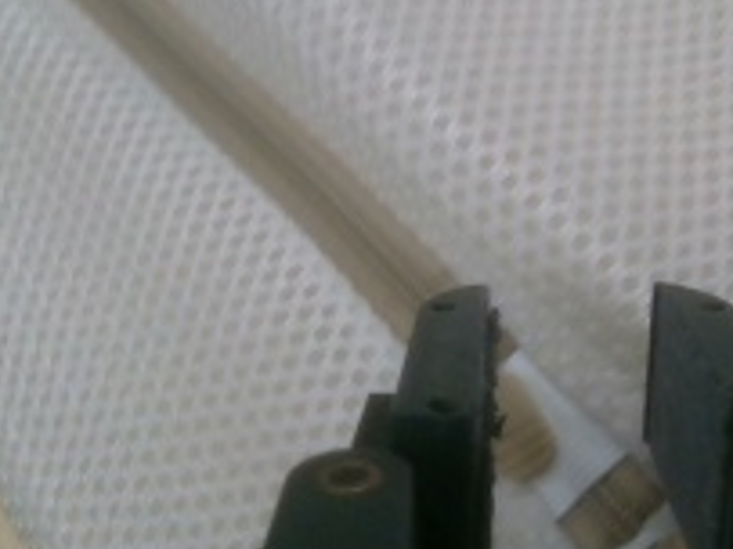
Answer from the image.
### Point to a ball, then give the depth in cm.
ball not visible

